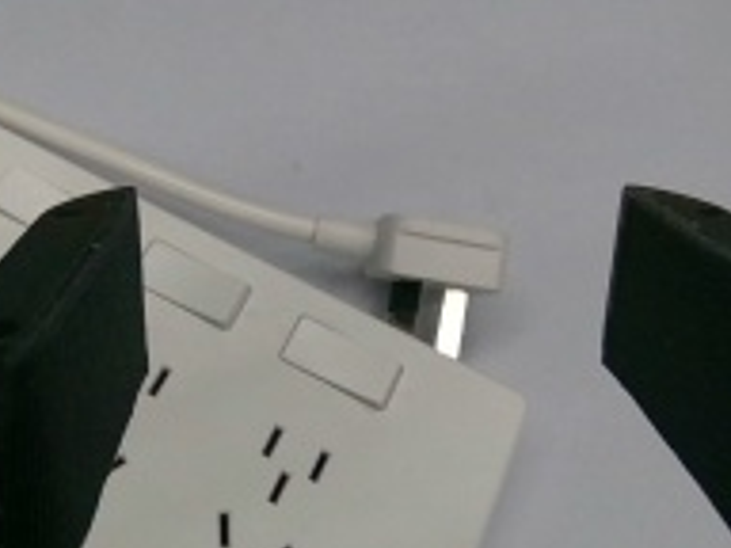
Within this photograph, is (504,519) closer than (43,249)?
No

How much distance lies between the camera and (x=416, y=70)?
11.30 inches

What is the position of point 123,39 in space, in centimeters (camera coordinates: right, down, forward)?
(-8.1, -7.9, 27.0)

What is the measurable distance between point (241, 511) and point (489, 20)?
19.9cm

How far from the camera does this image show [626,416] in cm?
24.8

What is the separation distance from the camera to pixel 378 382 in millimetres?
210

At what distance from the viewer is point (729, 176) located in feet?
0.96

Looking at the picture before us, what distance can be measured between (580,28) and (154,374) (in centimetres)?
20.7

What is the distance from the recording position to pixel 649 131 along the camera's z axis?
0.29 meters

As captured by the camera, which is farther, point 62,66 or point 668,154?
point 668,154

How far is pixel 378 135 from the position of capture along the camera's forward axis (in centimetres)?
27.3

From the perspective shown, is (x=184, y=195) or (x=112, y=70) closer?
(x=184, y=195)

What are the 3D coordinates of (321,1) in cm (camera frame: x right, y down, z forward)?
(-1.6, -9.8, 29.3)

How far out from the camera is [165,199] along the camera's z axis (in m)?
0.24

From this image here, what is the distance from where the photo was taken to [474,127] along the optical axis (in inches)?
11.08

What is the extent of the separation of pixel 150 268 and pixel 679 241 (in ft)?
0.49

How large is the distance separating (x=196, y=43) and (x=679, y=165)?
17.2 centimetres

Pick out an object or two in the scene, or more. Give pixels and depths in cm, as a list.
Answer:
- power strip (199, 420): 19.9 cm
- plug (439, 256): 22.1 cm
